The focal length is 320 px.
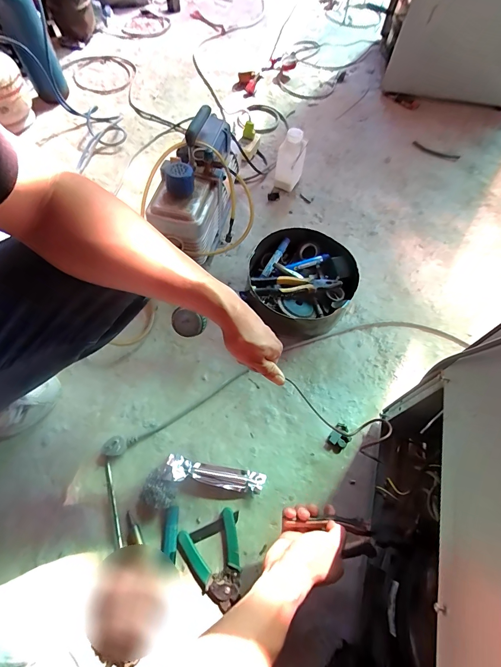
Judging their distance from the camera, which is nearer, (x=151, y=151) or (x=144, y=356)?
(x=144, y=356)

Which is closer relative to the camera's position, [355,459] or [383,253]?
[355,459]

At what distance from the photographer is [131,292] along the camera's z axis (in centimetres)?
38.4

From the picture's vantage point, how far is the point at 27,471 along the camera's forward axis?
1.859 ft

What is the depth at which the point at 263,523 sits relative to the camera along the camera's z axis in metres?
0.547

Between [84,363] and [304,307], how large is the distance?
1.562 feet

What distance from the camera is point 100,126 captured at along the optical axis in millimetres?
1035

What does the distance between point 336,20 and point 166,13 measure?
80.9cm

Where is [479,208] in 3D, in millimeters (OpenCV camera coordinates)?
(677, -371, 952)

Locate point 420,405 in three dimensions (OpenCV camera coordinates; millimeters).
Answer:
(283, 120, 538)

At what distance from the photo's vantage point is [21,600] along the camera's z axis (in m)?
0.492

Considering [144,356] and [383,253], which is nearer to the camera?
[144,356]

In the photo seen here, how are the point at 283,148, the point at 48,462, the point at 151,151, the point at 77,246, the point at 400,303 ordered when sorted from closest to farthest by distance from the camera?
the point at 77,246 → the point at 48,462 → the point at 400,303 → the point at 283,148 → the point at 151,151

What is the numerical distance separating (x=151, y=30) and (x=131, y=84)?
446 millimetres

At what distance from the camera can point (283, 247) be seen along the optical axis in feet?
2.471

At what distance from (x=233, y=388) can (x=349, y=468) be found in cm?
26.4

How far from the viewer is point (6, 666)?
411 millimetres

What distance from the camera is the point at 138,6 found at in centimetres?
142.4

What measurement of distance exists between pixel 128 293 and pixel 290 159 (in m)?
0.694

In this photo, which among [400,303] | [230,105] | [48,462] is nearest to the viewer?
[48,462]

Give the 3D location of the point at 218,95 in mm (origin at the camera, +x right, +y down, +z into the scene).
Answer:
(-118, -873, 1180)

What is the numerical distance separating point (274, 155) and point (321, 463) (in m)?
0.987

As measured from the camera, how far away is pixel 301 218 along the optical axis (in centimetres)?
90.1
